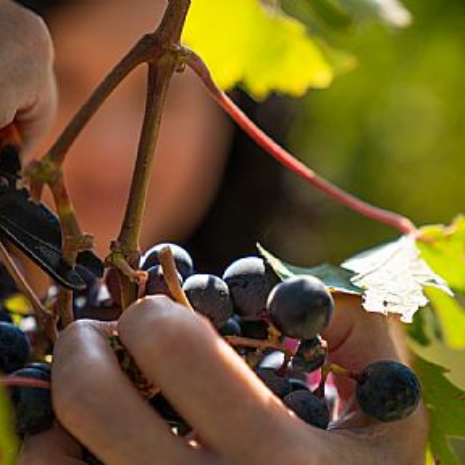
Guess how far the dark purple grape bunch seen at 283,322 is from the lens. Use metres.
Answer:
About 0.369 m.
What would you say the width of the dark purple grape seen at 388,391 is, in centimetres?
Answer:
I'd estimate 1.4 cm.
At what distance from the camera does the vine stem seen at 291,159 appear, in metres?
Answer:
I'd estimate 0.417 m.
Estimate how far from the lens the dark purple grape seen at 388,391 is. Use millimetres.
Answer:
It's about 377 mm away.
